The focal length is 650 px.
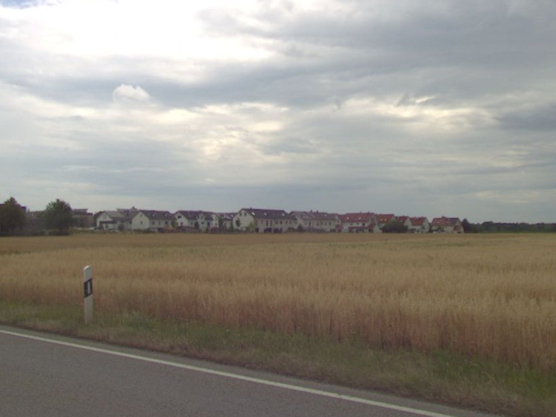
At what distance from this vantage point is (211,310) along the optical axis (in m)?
10.1

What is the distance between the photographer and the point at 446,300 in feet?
28.4

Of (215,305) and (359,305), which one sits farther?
(215,305)

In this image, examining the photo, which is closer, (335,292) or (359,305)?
(359,305)

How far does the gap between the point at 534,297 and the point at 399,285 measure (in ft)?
6.38

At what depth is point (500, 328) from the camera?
7.62 metres

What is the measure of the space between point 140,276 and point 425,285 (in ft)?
20.6

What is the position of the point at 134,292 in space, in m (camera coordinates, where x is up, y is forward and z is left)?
(-1.46, 11.56, 2.58)

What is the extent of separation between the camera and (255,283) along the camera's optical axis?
11675 mm

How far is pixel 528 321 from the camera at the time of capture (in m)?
7.30

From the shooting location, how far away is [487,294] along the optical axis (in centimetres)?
916

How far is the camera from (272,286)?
1115 cm

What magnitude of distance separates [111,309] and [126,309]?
783 mm

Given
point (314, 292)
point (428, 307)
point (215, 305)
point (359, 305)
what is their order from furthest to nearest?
point (314, 292)
point (215, 305)
point (359, 305)
point (428, 307)

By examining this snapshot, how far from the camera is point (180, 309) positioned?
1058 cm

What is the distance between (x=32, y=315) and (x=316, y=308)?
5046 mm

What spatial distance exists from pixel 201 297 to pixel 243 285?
3.29ft

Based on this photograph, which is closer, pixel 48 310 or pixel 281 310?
pixel 281 310

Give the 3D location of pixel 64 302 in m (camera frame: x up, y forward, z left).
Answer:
(-1.79, 12.57, 4.20)

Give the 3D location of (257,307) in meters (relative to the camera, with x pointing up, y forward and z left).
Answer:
(-1.44, 9.77, 0.32)

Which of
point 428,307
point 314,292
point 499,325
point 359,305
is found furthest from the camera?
point 314,292

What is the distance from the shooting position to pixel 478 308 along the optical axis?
7.79 meters

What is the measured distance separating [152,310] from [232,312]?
6.88 feet
